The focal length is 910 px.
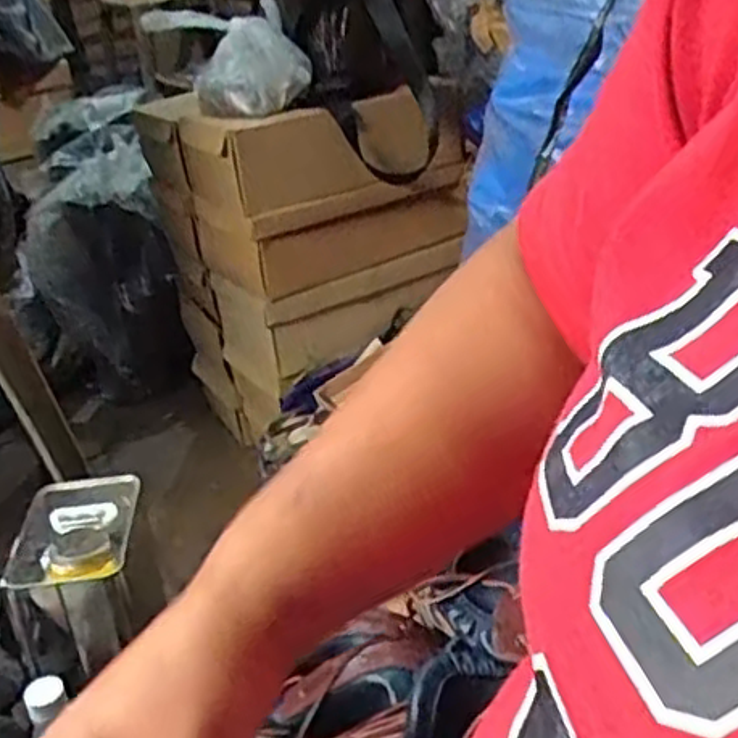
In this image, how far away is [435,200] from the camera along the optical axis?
1.175m

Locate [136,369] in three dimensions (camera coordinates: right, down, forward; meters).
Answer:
(-0.402, 0.001, 1.575)

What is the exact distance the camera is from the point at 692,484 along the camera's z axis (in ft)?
0.575

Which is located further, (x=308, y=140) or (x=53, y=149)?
(x=53, y=149)

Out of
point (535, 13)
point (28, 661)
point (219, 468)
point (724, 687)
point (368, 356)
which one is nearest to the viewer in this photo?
point (724, 687)

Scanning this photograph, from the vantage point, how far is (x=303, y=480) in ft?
1.105

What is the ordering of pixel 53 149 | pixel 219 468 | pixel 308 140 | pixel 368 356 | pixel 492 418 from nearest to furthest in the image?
1. pixel 492 418
2. pixel 308 140
3. pixel 368 356
4. pixel 219 468
5. pixel 53 149

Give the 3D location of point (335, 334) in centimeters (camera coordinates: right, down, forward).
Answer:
(-4.2, -4.4, 115.2)

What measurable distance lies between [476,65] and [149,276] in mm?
667

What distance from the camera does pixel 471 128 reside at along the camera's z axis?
46.10 inches

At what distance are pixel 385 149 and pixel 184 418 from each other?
0.579 meters

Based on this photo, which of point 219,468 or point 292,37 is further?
point 219,468

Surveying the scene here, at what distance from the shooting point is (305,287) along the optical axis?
3.653ft

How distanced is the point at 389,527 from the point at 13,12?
0.797 m

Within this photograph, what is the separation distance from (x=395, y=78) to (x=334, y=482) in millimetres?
951

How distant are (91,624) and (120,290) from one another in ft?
2.455

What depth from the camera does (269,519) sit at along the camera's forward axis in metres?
0.335

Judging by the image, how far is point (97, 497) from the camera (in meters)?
0.915

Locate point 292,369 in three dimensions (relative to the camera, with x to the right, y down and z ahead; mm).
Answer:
(-95, 1, 1136)

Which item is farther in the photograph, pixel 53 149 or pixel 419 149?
pixel 53 149

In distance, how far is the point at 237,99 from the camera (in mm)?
1085

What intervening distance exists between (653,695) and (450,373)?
0.190 m

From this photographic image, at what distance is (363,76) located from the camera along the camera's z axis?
44.91 inches
